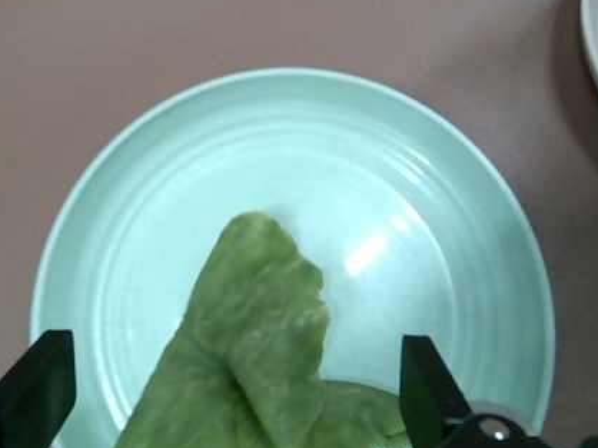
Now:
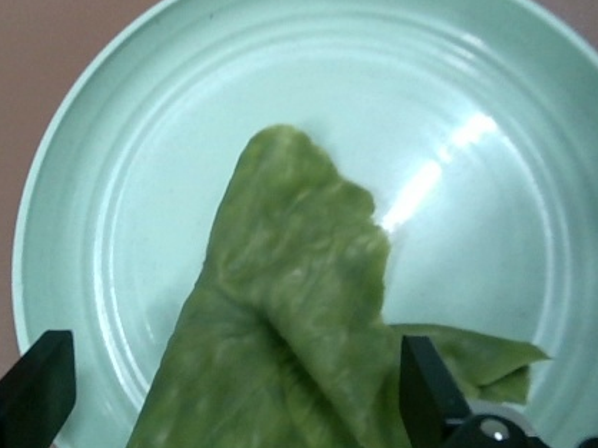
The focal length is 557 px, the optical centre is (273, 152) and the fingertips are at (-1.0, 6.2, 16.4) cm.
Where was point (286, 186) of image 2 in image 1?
[255, 262]
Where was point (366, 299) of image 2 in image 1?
[308, 359]
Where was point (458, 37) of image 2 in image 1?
[405, 151]
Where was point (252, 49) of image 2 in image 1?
[242, 139]
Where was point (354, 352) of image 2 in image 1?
[292, 400]
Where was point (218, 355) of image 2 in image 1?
[187, 392]
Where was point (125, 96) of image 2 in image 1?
[135, 170]
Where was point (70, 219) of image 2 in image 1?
[81, 267]
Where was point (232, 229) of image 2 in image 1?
[209, 292]
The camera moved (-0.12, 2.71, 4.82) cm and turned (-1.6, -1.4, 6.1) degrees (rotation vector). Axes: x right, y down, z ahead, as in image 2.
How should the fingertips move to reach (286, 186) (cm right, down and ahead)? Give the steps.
Same point in image 1: (255, 262)
Lens distortion: small
Without the rotation = (255, 262) rotated by (1.6, 1.4, -6.1) degrees = (280, 246)
Shift in y = 246 - 186 = 60 px
Pixels from centre = 246 - 152 = 94 px
Depth = (focal length * move down - pixels from centre * move ahead) / shift = (557 * 2.71 - 94 * 4.82) / 60 = (1509.47 - 453.08) / 60 = 1056.39 / 60 = 17.6 cm
Right of the camera = (x - centre x) * depth / focal length = (286 - 273) * 17.6 / 557 = 0.4 cm
Down from the camera = (y - centre y) * depth / focal length = (186 - 152) * 17.6 / 557 = 1.1 cm
Offset = (right, down, depth) - fingertips = (0.4, 1.1, 17.6) - (-1.0, 6.2, 16.4) = (1.4, -5.1, 1.2) cm
Between the fingers? no
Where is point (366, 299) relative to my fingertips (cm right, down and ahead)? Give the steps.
Same point in image 1: (308, 359)
Lens distortion: small
Without the rotation = (308, 359) rotated by (1.6, 1.4, -6.1) degrees = (342, 336)
Shift in y = 336 - 299 = 37 px
Pixels from centre = 336 - 152 = 184 px
Depth = (focal length * move down - pixels from centre * move ahead) / shift = (557 * 2.71 - 184 * 4.82) / 37 = (1509.47 - 886.88) / 37 = 622.59 / 37 = 16.8 cm
Right of the camera = (x - centre x) * depth / focal length = (366 - 273) * 16.8 / 557 = 2.8 cm
Down from the camera = (y - centre y) * depth / focal length = (299 - 152) * 16.8 / 557 = 4.4 cm
Offset = (right, down, depth) - fingertips = (2.8, 4.4, 16.8) - (-1.0, 6.2, 16.4) = (3.8, -1.8, 0.4) cm
Between the fingers? maybe
